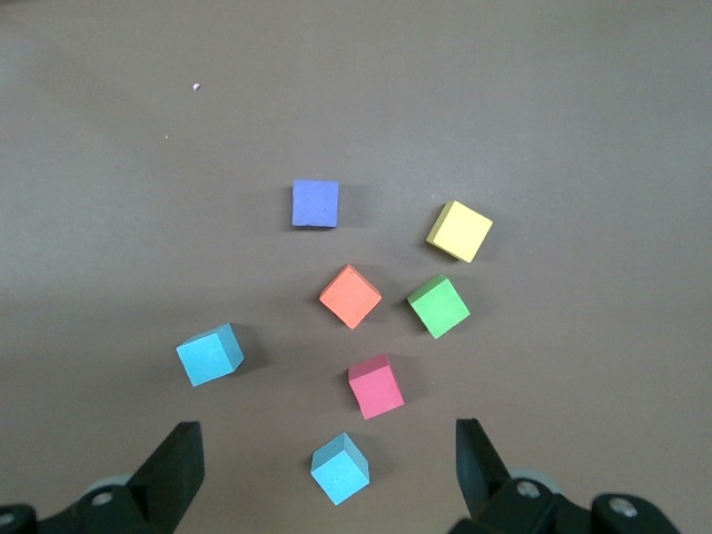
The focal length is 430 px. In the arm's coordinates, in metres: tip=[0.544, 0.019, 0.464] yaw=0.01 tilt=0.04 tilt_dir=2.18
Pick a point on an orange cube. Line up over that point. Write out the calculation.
Orange cube: pixel (349, 295)
Going straight down, the gripper lands at: (354, 288)
Offset right in the picture ≈ -0.007 m
Offset up in the picture ≈ -0.009 m
Picture right, in the arm's axes = (cos(yaw), sin(yaw)) = (cos(0.01), sin(0.01)) = (1.000, 0.010)
Picture up, in the arm's axes = (-sin(yaw), cos(yaw)) = (-0.010, 1.000)
Move = offset right × picture right + offset up × picture up = -0.007 × (1.000, 0.010) + (-0.009) × (-0.010, 1.000) = (-0.007, -0.009) m
Goal = tip + move = (0.544, 0.019) + (-0.007, -0.009) = (0.537, 0.010) m
Distance to move = √((-0.007)² + (-0.009)²) = 0.011 m
Lined up before the move (within 0.02 m)? 0.011 < 0.02, so yes
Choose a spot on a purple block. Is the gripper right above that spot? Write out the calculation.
Purple block: pixel (315, 197)
Going straight down, the gripper lands at: (354, 288)
Offset right in the picture ≈ -0.050 m
Offset up in the picture ≈ 0.121 m
Picture right, in the arm's axes = (cos(yaw), sin(yaw)) = (cos(0.01), sin(0.01)) = (1.000, 0.010)
Picture up, in the arm's axes = (-sin(yaw), cos(yaw)) = (-0.010, 1.000)
Move = offset right × picture right + offset up × picture up = -0.050 × (1.000, 0.010) + 0.121 × (-0.010, 1.000) = (-0.051, 0.120) m
Goal = tip + move = (0.544, 0.019) + (-0.051, 0.120) = (0.493, 0.139) m
Distance to move = √((-0.051)² + 0.120²) = 0.130 m
Lined up (within 0.02 m)? 0.130 ≥ 0.02, so no
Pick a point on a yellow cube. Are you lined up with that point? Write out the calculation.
Yellow cube: pixel (458, 233)
Going straight down, the gripper lands at: (354, 288)
Offset right in the picture ≈ 0.137 m
Offset up in the picture ≈ 0.072 m
Picture right, in the arm's axes = (cos(yaw), sin(yaw)) = (cos(0.01), sin(0.01)) = (1.000, 0.010)
Picture up, in the arm's axes = (-sin(yaw), cos(yaw)) = (-0.010, 1.000)
Move = offset right × picture right + offset up × picture up = 0.137 × (1.000, 0.010) + 0.072 × (-0.010, 1.000) = (0.136, 0.073) m
Goal = tip + move = (0.544, 0.019) + (0.136, 0.073) = (0.680, 0.092) m
Distance to move = √(0.136² + 0.073²) = 0.154 m
Lined up (within 0.02 m)? 0.154 ≥ 0.02, so no
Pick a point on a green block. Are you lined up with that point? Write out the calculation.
Green block: pixel (436, 303)
Going straight down, the gripper lands at: (354, 288)
Offset right in the picture ≈ 0.108 m
Offset up in the picture ≈ -0.020 m
Picture right, in the arm's axes = (cos(yaw), sin(yaw)) = (cos(0.01), sin(0.01)) = (1.000, 0.010)
Picture up, in the arm's axes = (-sin(yaw), cos(yaw)) = (-0.010, 1.000)
Move = offset right × picture right + offset up × picture up = 0.108 × (1.000, 0.010) + (-0.020) × (-0.010, 1.000) = (0.108, -0.019) m
Goal = tip + move = (0.544, 0.019) + (0.108, -0.019) = (0.652, 0.000) m
Distance to move = √(0.108² + (-0.019)²) = 0.110 m
Lined up (within 0.02 m)? 0.110 ≥ 0.02, so no
